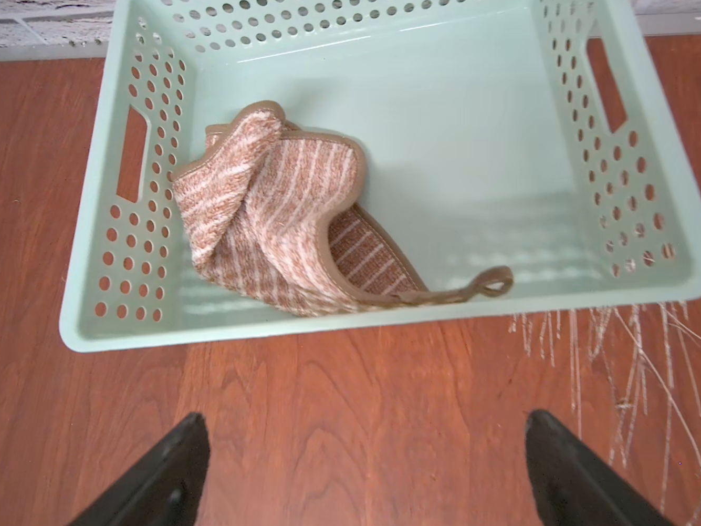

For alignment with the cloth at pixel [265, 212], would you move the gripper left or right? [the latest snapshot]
Left
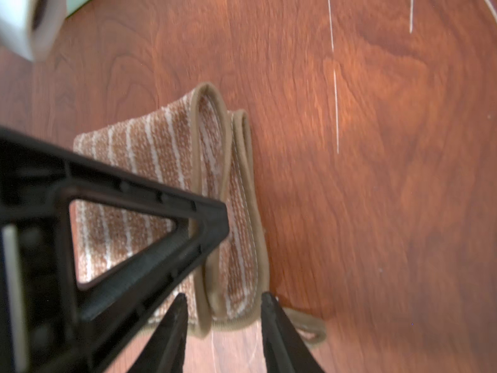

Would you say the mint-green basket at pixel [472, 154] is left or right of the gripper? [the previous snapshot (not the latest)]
Right
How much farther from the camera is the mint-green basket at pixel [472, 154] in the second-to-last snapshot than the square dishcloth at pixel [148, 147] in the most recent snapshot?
12.0 centimetres
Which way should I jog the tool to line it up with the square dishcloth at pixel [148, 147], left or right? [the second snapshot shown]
Left
